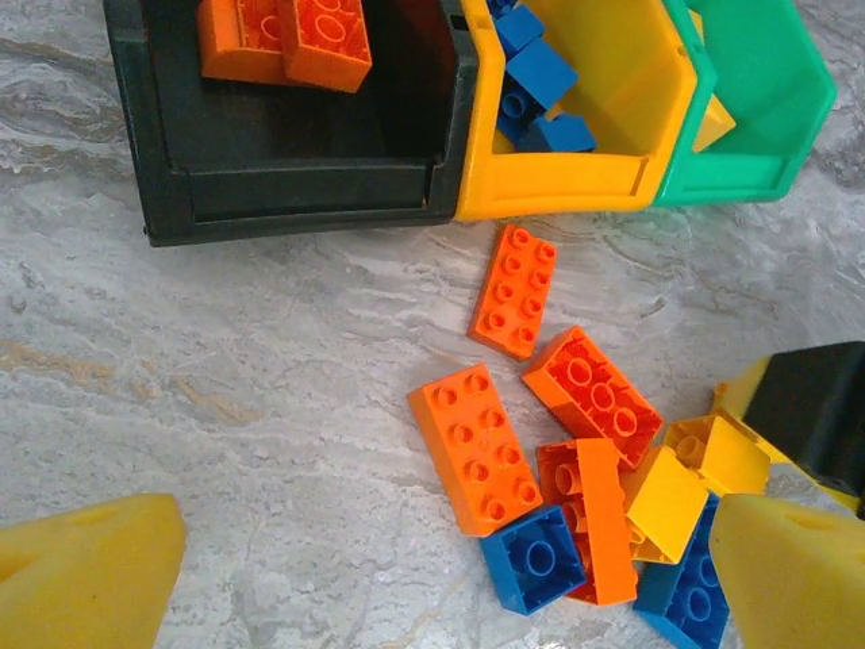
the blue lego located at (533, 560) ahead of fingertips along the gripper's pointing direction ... 3.3 in
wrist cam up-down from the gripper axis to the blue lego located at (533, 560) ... 4.2 in down
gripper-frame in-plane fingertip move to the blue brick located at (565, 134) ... 2.4 in right, then 1.7 in up
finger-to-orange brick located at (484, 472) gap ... 4.8 in
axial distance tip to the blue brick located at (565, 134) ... 8.5 in
